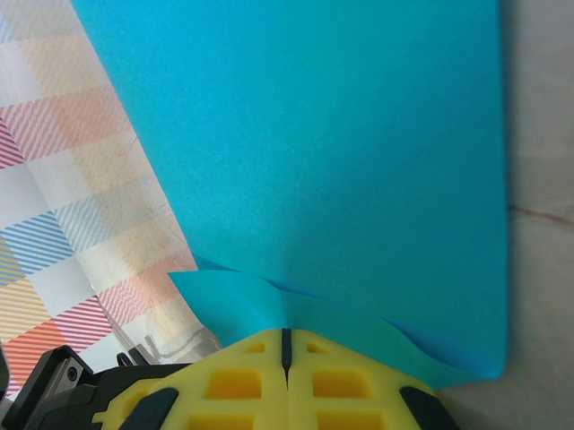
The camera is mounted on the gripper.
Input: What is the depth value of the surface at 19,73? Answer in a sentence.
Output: The depth is 24.4 cm.
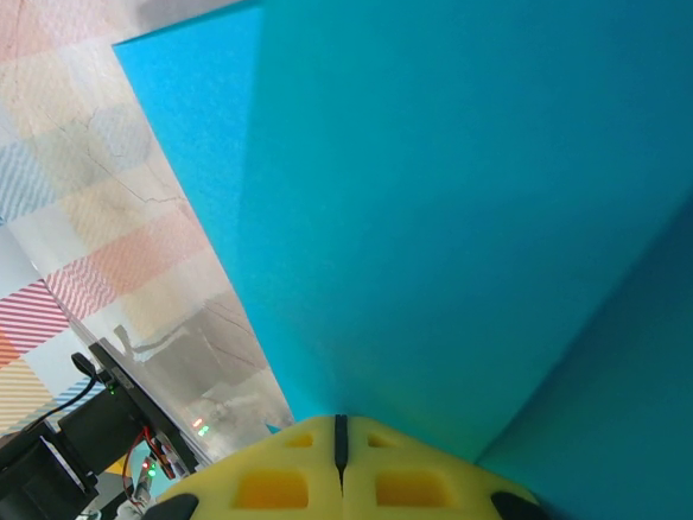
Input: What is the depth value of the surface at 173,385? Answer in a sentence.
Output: The depth is 25.1 cm.
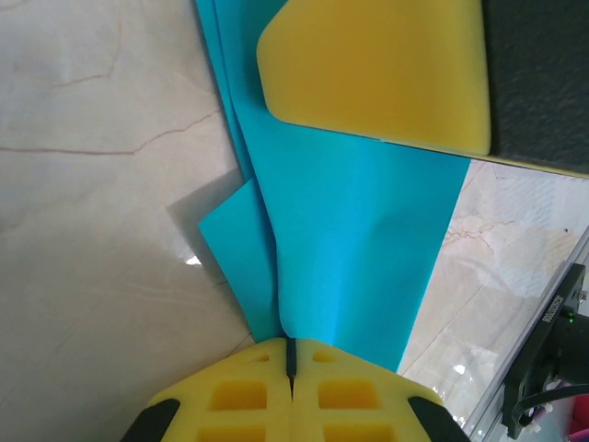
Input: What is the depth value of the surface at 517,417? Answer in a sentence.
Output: The depth is 28.1 cm.
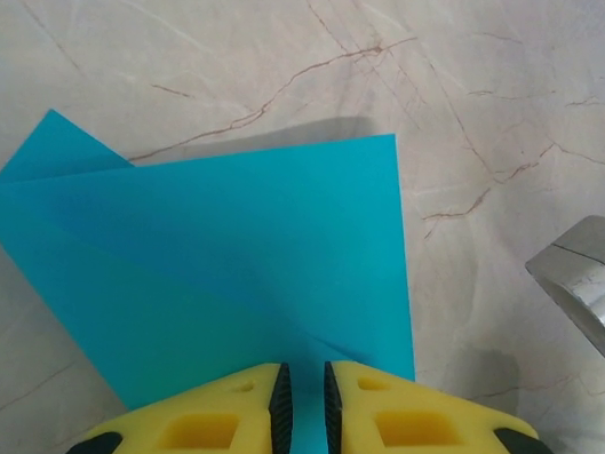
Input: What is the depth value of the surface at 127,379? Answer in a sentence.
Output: The depth is 7.8 cm.
